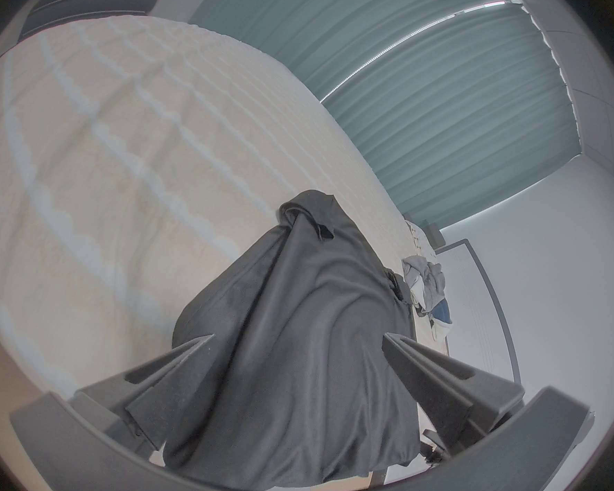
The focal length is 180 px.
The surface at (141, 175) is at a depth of 10.4 centimeters.
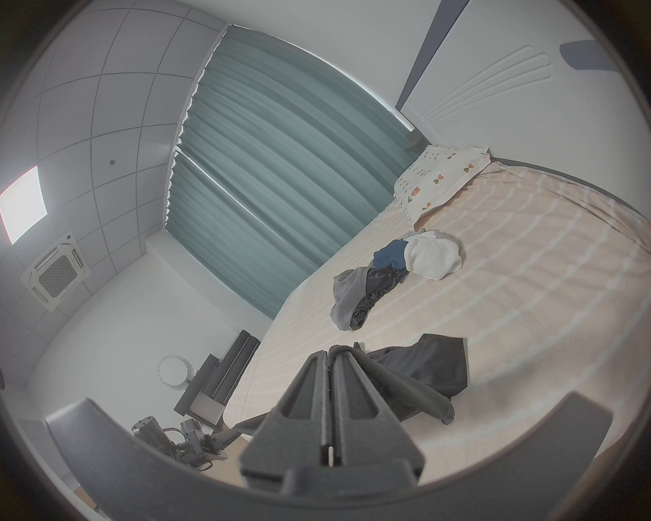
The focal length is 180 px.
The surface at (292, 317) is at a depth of 126.2 centimeters.
